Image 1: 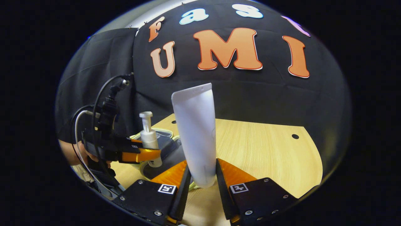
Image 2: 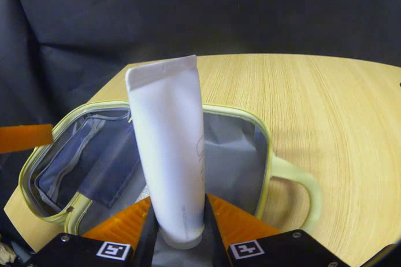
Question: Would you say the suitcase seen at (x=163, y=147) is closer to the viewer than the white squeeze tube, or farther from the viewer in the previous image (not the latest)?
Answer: farther

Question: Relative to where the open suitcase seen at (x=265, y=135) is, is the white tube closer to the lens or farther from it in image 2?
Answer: closer

